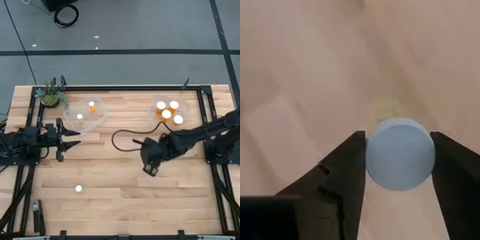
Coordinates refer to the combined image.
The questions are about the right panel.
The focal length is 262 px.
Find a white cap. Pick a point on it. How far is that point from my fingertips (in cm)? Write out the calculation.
Where the fingertips would meet: at (402, 142), depth: about 10.9 cm
White cap: at (399, 152), depth: about 9.2 cm
Ahead = object depth - fingertip depth = 9.2 - 10.9 = -1.7 cm
Right of the fingertips: about -0.2 cm
Down from the fingertips: about 0.1 cm
Straight-line distance = sqrt(ahead^2 + right^2 + down^2) = sqrt((-1.7)^2 + (-0.2)^2 + 0.1^2) = 1.7 cm
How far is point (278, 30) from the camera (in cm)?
20.4
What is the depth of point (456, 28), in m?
0.203
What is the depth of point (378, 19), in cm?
20.3
